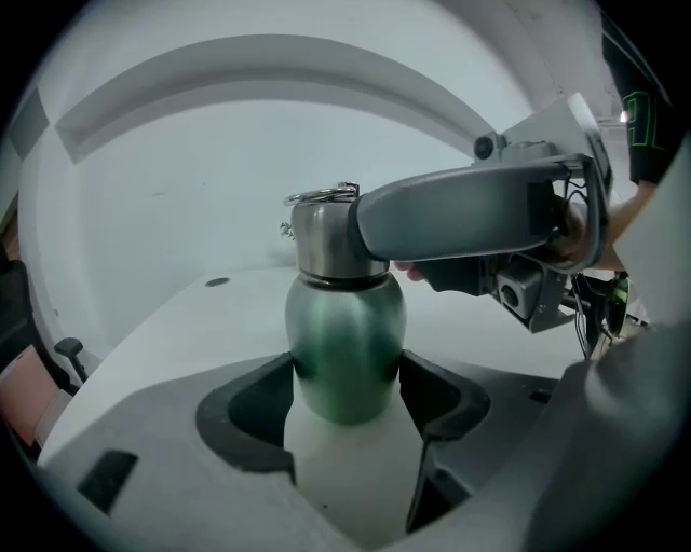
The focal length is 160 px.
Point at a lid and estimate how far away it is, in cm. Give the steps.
Location: (327, 256)
Endpoints: (324, 189), (347, 279)
Size in pixels = sqrt((347 - 324)^2 + (279 - 189)^2) = 93 px
Real size ≈ 3.7 cm
Distance from the camera = focal length * real size / size in pixels = 160 * 3.7 / 93 = 6.4 cm
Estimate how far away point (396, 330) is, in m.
0.07
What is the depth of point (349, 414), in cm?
8.2
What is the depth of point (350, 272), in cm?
6.4
